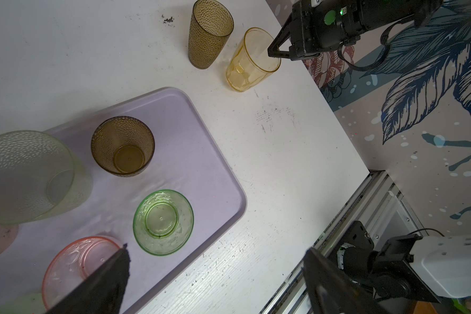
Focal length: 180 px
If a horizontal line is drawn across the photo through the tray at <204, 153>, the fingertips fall below it.
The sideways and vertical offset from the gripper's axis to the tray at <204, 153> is 1.8 centimetres left and 6.6 centimetres down.
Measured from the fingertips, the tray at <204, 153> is 25.9 centimetres away.
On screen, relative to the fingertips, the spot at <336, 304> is lower.
